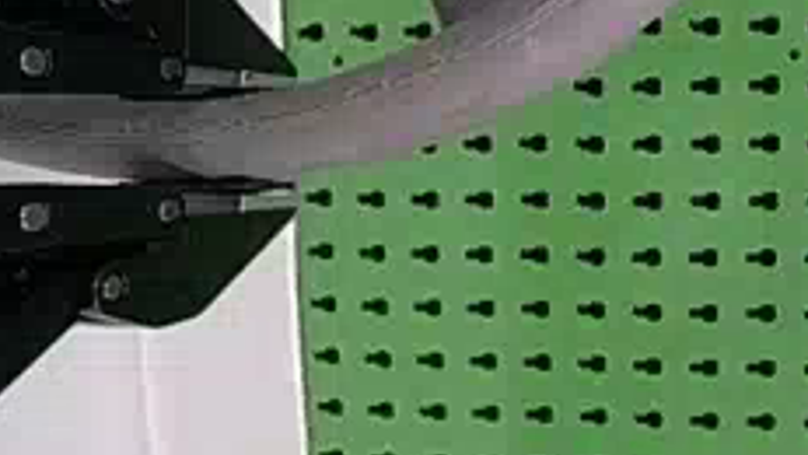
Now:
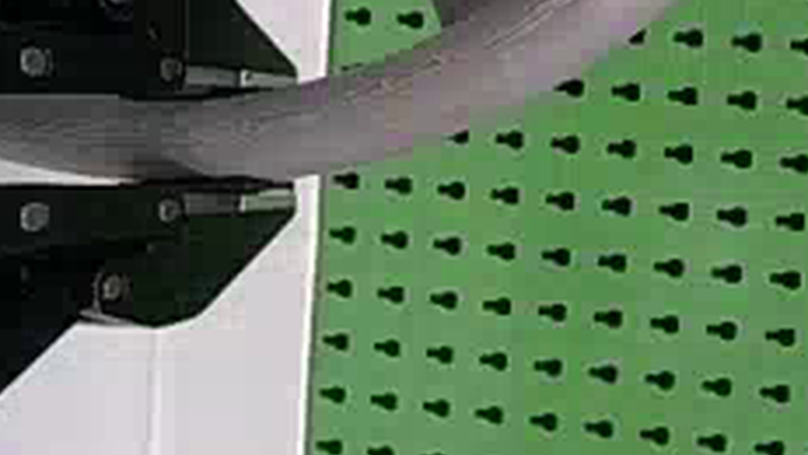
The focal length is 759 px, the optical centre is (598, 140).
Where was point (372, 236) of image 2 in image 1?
[349, 197]
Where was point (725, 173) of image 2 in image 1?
[695, 101]
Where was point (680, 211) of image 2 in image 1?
[653, 144]
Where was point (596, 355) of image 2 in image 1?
[582, 293]
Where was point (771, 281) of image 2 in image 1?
[750, 205]
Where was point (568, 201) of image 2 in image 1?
[541, 144]
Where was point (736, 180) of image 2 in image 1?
[706, 107]
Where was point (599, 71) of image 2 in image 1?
hidden
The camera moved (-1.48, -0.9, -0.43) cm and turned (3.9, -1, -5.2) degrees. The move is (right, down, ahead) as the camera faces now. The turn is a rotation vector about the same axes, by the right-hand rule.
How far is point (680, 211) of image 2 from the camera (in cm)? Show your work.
In image 1: (653, 144)
Lens distortion: small
Corrected for the turn = (653, 144) rotated by (-3.9, 1, 5.2) degrees = (664, 201)
Shift in x = 664 - 680 = -16 px
Pixels from centre = 664 - 598 = 66 px
Depth = (focal length · move right - pixels from centre · move ahead) / shift = (759 · (-1.48) - 66 · (-0.43)) / (-16) = (-1123.32 - (-28.38)) / (-16) = -1094.94 / (-16) = 68.4 cm
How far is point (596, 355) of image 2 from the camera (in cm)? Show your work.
In image 1: (582, 293)
Lens distortion: small
Corrected for the turn = (582, 293) rotated by (-3.9, 1, 5.2) degrees = (579, 346)
Shift in x = 579 - 596 = -17 px
Pixels from centre = 579 - 598 = -19 px
Depth = (focal length · move right - pixels from centre · move ahead) / shift = (759 · (-1.48) - (-19) · (-0.43)) / (-17) = (-1123.32 - 8.17) / (-17) = -1131.49 / (-17) = 66.6 cm
